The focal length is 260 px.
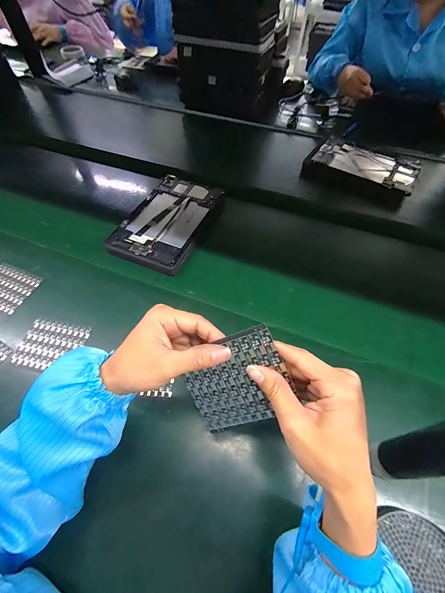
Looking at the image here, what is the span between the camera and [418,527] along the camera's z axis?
29.7cm

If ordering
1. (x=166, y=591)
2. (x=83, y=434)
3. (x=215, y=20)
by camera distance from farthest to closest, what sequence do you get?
(x=215, y=20), (x=166, y=591), (x=83, y=434)

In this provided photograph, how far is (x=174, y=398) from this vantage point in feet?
1.246

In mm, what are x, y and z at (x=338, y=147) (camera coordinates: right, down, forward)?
(301, -389, 685)

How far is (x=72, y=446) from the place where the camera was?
9.41 inches

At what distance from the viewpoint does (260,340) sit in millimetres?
227

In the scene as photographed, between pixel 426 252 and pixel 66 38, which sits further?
pixel 66 38

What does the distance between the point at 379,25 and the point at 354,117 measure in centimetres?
27.3

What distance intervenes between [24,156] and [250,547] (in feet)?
3.150

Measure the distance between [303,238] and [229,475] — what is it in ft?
1.589

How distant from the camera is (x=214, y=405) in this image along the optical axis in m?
0.259

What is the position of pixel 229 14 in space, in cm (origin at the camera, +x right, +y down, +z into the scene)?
(1.7, -72.8, 67.8)

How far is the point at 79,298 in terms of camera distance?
47.5 cm

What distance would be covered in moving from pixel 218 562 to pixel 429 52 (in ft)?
4.280

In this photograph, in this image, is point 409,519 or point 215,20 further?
point 215,20

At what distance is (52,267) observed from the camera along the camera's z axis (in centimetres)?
50.3

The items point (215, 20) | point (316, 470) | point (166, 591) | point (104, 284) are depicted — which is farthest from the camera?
point (215, 20)

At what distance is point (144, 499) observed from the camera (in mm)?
330

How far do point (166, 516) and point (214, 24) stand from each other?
1.063m

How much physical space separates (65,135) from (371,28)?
1099 mm

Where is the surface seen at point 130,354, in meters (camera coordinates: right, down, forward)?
(-0.081, 0.051, 0.231)

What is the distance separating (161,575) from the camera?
0.295 meters

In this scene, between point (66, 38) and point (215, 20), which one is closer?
point (215, 20)
